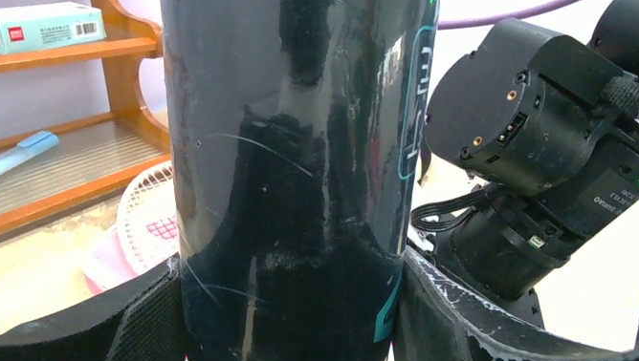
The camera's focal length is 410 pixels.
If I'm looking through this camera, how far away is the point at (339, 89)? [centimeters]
7.8 cm.
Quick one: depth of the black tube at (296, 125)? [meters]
It's roughly 0.079 m from the lens.
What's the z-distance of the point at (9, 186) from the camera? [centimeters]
45.3 cm or so.
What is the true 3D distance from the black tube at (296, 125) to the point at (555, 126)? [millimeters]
Looks like 145 mm.
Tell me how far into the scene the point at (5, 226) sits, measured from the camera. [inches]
Around 15.5 in.
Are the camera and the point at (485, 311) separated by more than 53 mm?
Yes.
